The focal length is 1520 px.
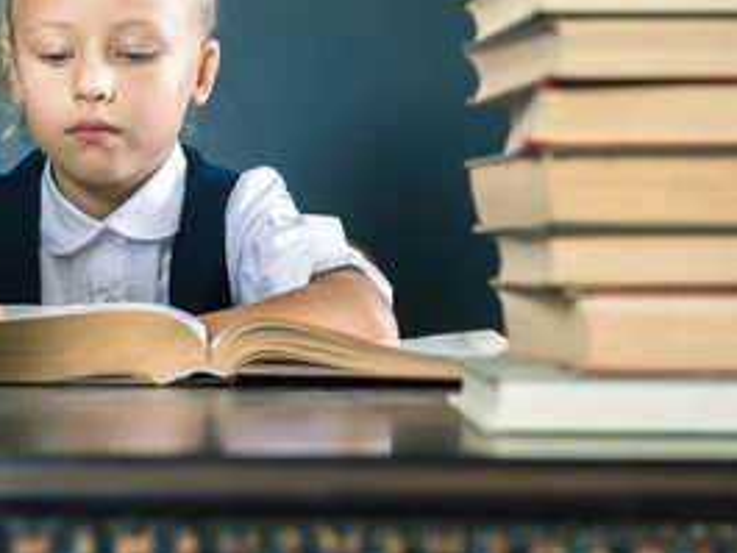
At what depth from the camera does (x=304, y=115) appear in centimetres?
287

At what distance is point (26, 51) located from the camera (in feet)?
7.11

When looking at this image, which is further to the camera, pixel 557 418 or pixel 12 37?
pixel 12 37

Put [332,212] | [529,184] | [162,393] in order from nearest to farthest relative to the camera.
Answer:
[529,184], [162,393], [332,212]

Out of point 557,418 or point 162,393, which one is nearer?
point 557,418

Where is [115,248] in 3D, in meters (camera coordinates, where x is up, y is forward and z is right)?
(0.04, 2.37, -0.40)

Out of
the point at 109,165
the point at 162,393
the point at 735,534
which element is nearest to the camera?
the point at 735,534

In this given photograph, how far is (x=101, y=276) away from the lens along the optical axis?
237cm

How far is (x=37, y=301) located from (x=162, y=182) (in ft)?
0.90

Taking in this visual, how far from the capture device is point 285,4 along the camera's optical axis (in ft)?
9.33

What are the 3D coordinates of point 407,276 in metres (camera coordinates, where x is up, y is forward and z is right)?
(0.00, 2.96, 0.07)

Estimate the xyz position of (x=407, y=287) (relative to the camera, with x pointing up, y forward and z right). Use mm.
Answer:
(-21, 2963, 74)

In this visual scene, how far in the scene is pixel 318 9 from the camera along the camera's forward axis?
2.85m

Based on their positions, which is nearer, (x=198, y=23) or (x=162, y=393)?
(x=162, y=393)

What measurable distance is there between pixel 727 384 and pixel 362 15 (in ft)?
7.52

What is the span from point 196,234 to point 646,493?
1.86m

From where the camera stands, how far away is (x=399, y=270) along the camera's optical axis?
9.72 feet

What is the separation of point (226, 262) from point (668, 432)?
1.79m

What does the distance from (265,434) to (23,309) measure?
606mm

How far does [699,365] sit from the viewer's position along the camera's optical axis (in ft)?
2.10

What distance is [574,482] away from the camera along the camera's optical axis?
55 centimetres

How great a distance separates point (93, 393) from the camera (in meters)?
0.87

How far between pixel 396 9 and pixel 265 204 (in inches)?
25.4
